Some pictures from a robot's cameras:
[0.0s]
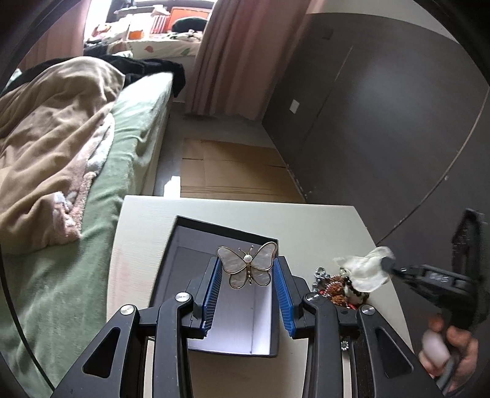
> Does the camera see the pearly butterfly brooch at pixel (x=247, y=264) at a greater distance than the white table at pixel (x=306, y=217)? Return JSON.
{"result": false}
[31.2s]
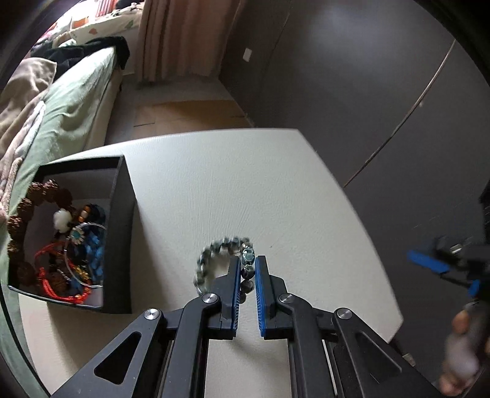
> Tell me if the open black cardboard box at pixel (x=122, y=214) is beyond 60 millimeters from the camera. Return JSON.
{"result": true}
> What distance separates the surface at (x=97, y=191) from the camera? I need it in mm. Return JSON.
{"result_mm": 137}
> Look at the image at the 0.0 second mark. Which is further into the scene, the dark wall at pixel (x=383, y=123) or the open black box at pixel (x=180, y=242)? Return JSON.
{"result": "dark wall"}
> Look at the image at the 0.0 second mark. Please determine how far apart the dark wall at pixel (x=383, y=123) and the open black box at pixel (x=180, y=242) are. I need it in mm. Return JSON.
{"result_mm": 818}
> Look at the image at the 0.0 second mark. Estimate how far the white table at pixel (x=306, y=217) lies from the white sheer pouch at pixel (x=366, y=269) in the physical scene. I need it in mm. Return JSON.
{"result_mm": 134}
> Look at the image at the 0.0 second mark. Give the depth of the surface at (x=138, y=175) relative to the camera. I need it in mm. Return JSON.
{"result_mm": 371}
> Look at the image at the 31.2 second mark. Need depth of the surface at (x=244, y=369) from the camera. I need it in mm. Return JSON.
{"result_mm": 115}
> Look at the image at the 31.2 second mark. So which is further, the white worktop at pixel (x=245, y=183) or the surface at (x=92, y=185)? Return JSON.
{"result": "white worktop at pixel (x=245, y=183)"}
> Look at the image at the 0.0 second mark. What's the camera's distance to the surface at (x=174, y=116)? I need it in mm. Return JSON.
{"result_mm": 1305}
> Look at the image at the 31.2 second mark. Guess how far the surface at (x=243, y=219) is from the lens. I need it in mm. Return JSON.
{"result_mm": 189}
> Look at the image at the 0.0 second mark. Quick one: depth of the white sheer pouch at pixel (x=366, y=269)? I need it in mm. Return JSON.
{"result_mm": 207}
